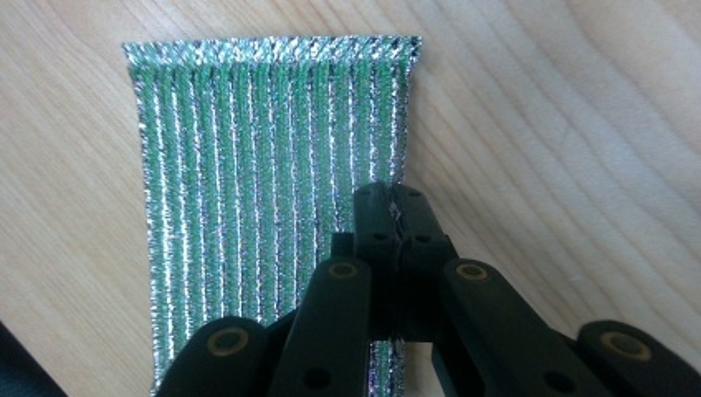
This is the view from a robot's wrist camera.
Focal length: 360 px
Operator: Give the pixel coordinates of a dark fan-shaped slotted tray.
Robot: Not in the image.
Operator: At which pixel can you see the cloth, and how far away, in cm?
Robot: <250, 166>, 10.8 centimeters
